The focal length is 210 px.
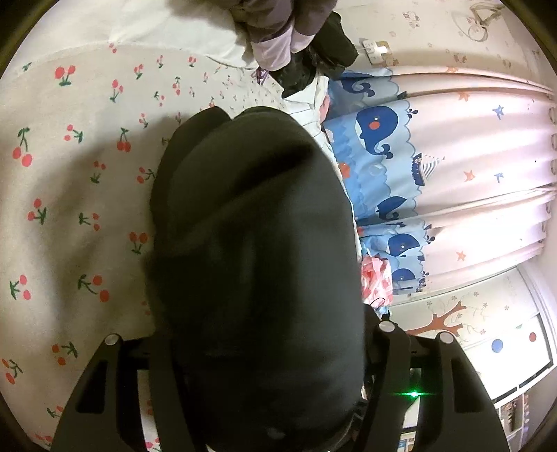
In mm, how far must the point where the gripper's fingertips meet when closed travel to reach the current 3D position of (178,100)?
182

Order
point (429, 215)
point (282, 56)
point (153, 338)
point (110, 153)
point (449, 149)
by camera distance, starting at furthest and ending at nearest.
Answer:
1. point (429, 215)
2. point (449, 149)
3. point (282, 56)
4. point (110, 153)
5. point (153, 338)

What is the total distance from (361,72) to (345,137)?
1.194ft

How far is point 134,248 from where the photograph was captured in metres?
0.11

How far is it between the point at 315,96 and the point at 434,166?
0.77m

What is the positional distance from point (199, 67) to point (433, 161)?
1206 mm

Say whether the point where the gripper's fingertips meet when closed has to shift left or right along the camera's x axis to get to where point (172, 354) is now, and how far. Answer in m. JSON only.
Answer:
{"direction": "left", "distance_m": 0.039}

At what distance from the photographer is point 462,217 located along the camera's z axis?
0.95 meters

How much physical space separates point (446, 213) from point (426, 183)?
24.1 cm

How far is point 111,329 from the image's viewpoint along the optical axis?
3.19 inches

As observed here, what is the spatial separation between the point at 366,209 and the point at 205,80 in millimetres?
1164

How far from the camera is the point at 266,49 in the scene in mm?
239

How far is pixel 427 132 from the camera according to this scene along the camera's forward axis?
82.7 cm

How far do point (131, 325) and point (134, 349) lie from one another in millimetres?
36

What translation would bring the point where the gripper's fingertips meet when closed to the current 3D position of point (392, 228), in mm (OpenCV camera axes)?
(647, -68, 975)

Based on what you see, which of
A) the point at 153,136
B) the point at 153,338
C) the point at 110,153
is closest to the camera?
the point at 153,338

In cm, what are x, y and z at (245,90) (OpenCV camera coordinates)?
(-5.2, -22.9, 28.6)

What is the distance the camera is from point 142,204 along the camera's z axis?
11.7cm

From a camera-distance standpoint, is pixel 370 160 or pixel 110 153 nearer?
pixel 110 153

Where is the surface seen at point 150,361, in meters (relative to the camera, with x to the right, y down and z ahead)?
(-0.046, 0.046, 0.057)

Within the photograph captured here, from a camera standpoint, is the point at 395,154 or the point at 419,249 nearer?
the point at 395,154

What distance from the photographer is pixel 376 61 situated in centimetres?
74.2

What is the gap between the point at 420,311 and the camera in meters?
1.50

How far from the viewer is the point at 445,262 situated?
1199 mm

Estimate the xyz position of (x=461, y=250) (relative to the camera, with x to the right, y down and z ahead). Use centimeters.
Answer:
(128.5, 11.3, 109.9)

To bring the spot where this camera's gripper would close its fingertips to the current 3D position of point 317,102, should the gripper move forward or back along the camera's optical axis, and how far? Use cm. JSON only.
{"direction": "forward", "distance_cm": 62.4}

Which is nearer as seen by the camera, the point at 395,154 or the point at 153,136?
the point at 153,136
